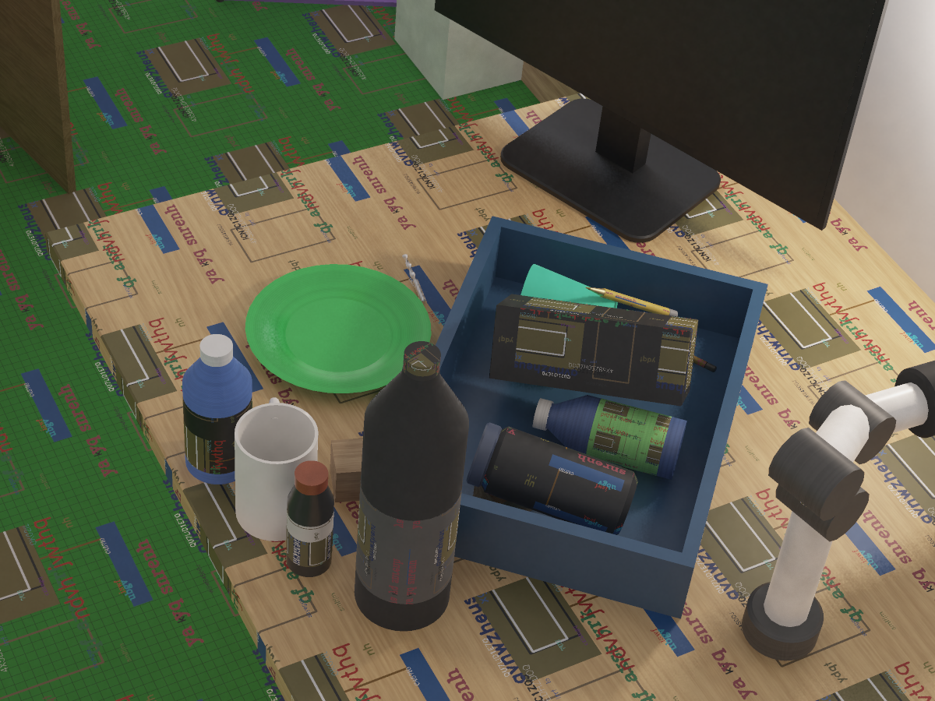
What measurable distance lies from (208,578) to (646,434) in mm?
898

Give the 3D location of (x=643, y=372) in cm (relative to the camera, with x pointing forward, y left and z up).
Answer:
(183.1, -17.0, -2.1)

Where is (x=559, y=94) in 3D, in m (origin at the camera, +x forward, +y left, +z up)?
(3.253, -0.158, 0.439)

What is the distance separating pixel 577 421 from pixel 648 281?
0.756 ft

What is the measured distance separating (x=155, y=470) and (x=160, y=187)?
2.019 feet

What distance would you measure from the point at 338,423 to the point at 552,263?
0.30 meters

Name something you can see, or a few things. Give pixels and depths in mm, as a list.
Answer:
- monitor [689,92]: 2057 mm

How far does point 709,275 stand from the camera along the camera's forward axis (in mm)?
1982

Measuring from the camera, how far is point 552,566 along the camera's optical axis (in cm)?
175.4

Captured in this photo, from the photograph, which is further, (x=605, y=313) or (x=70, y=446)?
(x=70, y=446)

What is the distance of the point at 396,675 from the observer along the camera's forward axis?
1683 millimetres

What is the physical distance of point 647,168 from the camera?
7.230ft

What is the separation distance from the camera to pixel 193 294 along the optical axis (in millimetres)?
2010

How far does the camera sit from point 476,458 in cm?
174.8

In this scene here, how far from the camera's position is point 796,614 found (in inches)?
66.88

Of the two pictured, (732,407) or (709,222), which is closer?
(732,407)

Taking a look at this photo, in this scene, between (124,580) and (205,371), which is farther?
(124,580)

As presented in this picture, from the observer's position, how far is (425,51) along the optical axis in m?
3.32
